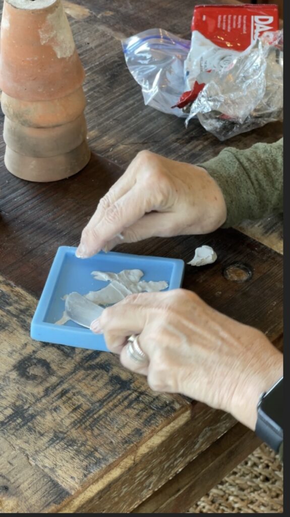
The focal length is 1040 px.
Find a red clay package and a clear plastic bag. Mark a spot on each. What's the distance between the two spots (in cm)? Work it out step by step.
Red clay package: pixel (222, 39), depth ≈ 124.4 cm
Clear plastic bag: pixel (223, 86), depth ≈ 117.2 cm
Difference across the image ≈ 6.8 cm
Depth difference = 124.4 - 117.2 = 7.2 cm
Distance = √(difference across the image² + depth difference²) = √(6.8² + 7.2²) = 9.9 cm
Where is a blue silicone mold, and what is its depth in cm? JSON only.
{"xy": [84, 283], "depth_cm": 98.3}
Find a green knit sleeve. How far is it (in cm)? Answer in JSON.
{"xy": [249, 181], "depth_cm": 107.8}
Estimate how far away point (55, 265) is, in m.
0.988
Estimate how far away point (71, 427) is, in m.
0.882
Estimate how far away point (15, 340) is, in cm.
94.4
